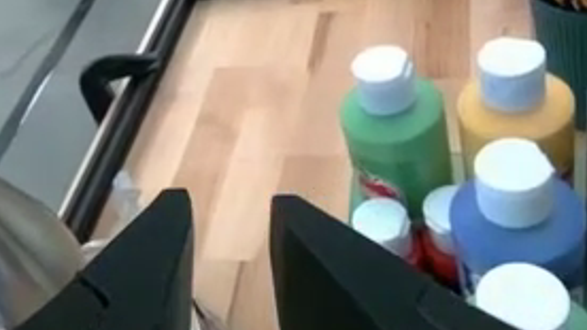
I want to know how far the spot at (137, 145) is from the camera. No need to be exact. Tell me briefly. The distance between the lens and the spot at (137, 145) is 23 in.
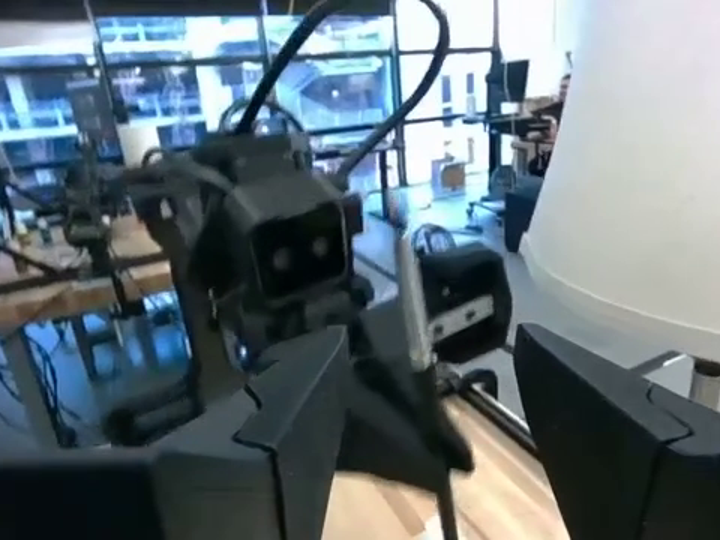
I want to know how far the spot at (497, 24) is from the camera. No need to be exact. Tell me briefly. The distance between the lens and the spot at (497, 24) is 188 in.
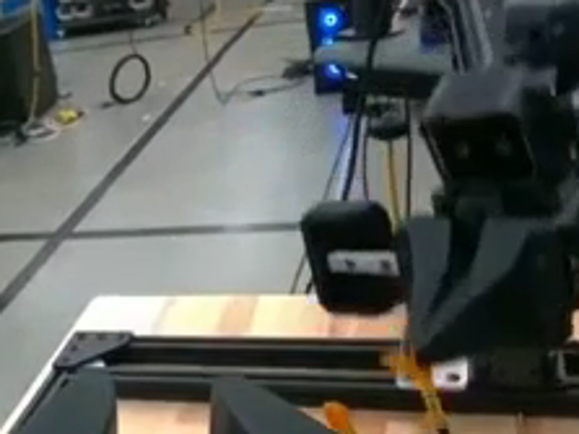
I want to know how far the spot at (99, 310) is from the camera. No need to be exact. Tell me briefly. The distance between the lens and the spot at (99, 310) is 34 in.
